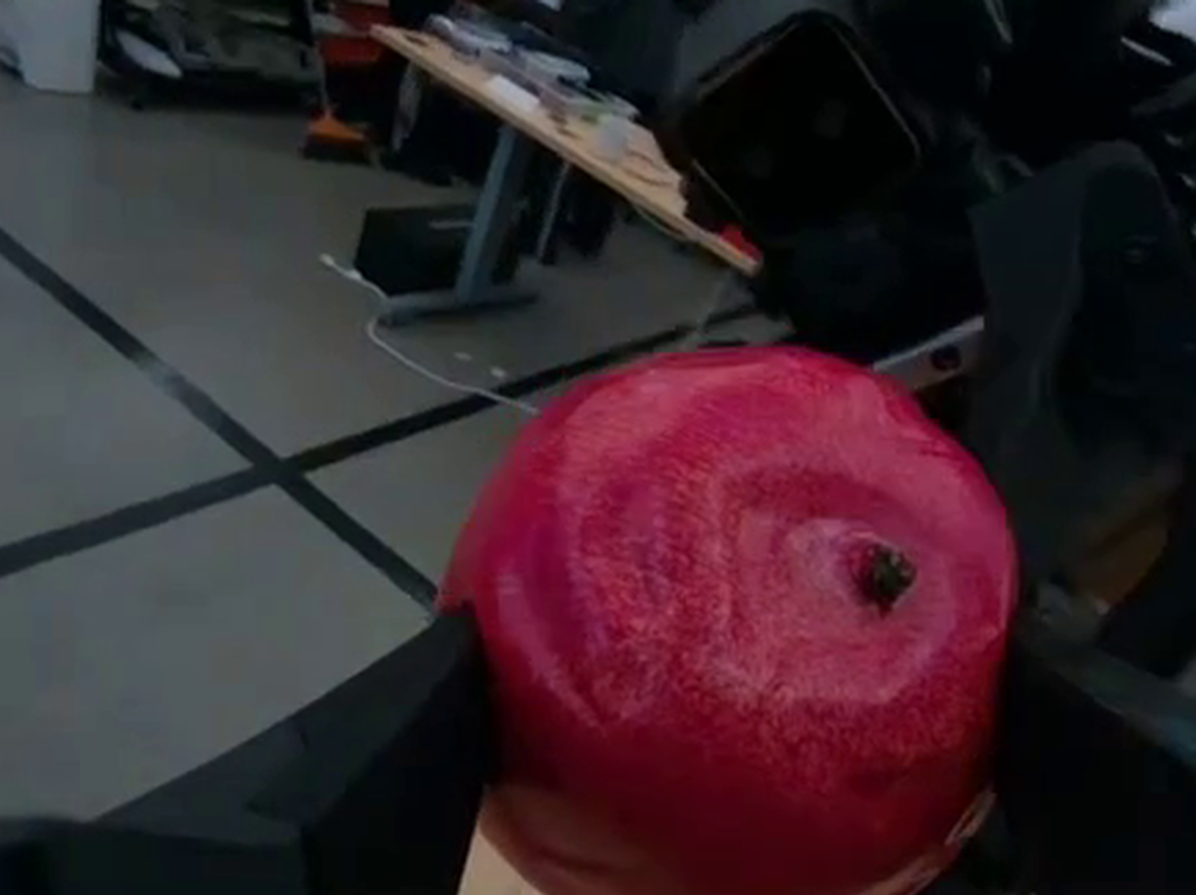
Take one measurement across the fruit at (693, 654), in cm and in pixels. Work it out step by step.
Actual size ≈ 5.8 cm
Edge pixels: (496, 688), (1015, 600)
Size in pixels = sqrt((1015 - 496)^2 + (688 - 600)^2) = 526 px
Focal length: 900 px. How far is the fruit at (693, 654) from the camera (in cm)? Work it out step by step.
Distance = focal length * actual size / size in pixels = 900 * 5.8 / 526 = 9.9 cm
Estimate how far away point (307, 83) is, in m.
3.960
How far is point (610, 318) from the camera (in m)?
3.453
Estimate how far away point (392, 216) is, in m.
3.005
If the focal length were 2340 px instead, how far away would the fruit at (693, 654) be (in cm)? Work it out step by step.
Distance = focal length * actual size / size in pixels = 2340 * 5.8 / 526 = 25.8 cm
